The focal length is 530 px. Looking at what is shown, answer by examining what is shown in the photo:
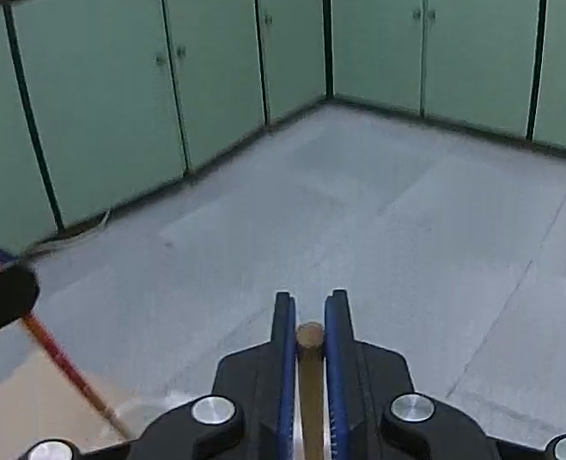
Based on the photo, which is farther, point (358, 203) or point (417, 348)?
point (358, 203)

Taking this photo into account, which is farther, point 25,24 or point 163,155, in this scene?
point 163,155

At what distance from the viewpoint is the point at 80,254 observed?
4.994 feet

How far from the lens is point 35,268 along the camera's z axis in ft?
4.81

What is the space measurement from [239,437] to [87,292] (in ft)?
4.59

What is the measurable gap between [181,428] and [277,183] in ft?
5.71

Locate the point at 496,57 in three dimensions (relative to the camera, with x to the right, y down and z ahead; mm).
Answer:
(792, -630, 1773)

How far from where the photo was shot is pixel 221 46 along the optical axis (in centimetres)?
174.0

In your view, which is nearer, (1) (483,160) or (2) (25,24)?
(2) (25,24)

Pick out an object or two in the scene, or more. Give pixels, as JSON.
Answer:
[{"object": "plain wooden stick", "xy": [312, 444]}]

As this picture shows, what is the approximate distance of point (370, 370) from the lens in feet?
0.31

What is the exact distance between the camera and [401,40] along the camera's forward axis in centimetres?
200.7

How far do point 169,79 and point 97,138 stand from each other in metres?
0.31

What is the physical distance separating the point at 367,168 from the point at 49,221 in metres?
1.09

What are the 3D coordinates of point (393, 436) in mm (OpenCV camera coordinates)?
(17, 33, 78)

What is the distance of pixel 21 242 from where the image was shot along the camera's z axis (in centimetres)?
142.5

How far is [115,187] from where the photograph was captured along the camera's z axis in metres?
1.61

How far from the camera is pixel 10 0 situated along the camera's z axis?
114.3cm
